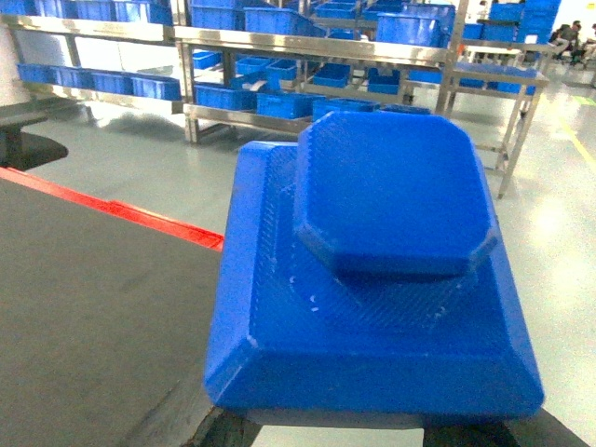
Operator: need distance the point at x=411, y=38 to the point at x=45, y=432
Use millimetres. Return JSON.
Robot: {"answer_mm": 2514}
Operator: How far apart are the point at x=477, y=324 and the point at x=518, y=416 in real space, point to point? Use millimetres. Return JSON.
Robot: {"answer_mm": 18}
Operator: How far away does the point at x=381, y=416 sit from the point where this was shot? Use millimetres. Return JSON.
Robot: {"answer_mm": 64}
